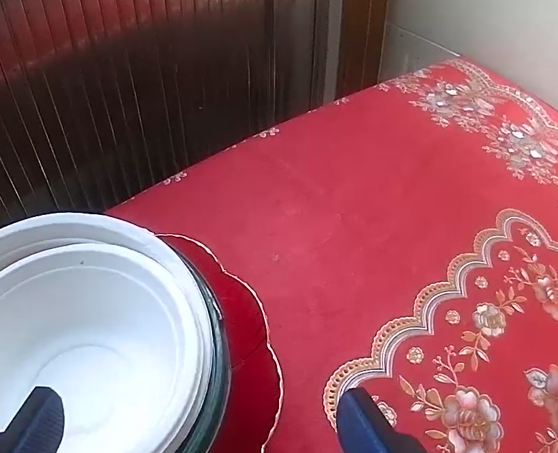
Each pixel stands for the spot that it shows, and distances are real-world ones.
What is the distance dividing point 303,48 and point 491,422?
2.071ft

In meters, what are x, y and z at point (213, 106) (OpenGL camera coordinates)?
(-0.095, 0.187, -0.626)

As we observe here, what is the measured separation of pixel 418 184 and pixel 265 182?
13.8 cm

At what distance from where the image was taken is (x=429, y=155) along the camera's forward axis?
395 millimetres

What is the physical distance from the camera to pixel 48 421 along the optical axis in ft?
0.29

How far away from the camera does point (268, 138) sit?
391 mm

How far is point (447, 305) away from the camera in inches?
10.85

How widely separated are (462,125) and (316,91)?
1.263ft

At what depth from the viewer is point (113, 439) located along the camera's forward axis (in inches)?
6.49

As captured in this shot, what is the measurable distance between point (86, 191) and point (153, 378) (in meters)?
0.44

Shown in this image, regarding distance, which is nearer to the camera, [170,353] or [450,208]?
[170,353]

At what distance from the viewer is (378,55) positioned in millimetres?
746

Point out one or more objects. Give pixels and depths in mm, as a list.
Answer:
- red scalloped plate [252,363]: 188 mm
- red floral tablecloth [511,295]: 285 mm

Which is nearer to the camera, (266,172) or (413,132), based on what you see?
(266,172)

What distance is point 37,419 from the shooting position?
0.08 meters

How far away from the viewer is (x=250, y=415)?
0.17m

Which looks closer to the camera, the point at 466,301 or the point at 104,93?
the point at 466,301

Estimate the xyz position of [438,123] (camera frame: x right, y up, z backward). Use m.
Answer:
(0.181, 0.118, -0.440)
